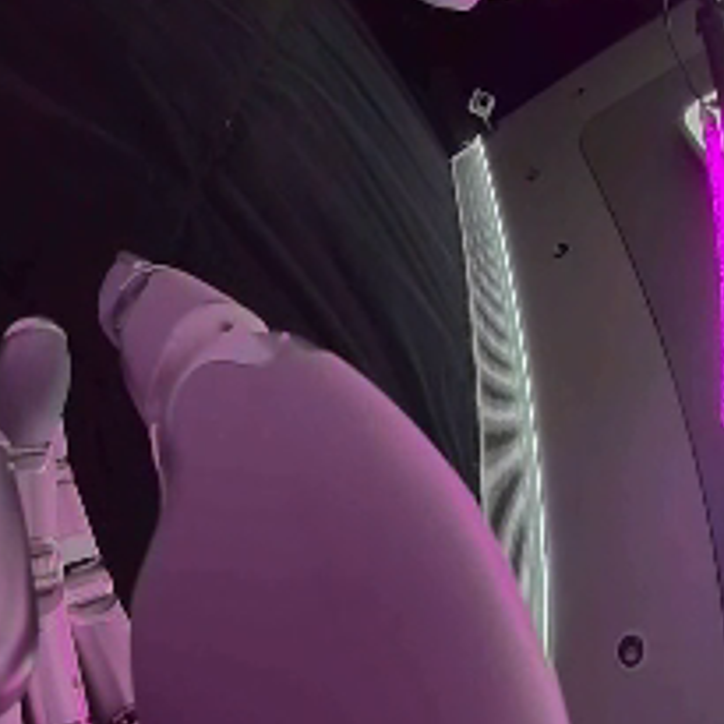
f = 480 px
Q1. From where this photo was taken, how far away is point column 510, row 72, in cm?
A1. around 285.8 cm

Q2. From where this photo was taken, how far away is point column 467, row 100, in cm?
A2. around 300.2 cm

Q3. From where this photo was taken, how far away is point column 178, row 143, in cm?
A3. around 84.5 cm

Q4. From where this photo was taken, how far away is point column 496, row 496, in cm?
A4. around 156.6 cm

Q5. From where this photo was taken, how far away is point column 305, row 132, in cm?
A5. around 135.1 cm

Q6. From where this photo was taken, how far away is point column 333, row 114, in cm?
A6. around 158.6 cm

